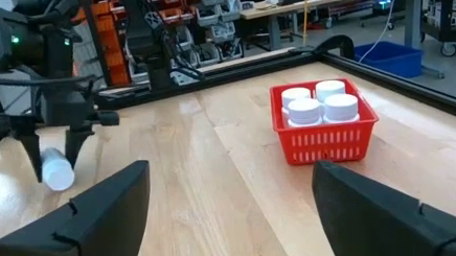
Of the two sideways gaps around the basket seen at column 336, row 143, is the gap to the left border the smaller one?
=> no
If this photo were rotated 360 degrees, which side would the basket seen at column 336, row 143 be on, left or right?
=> right
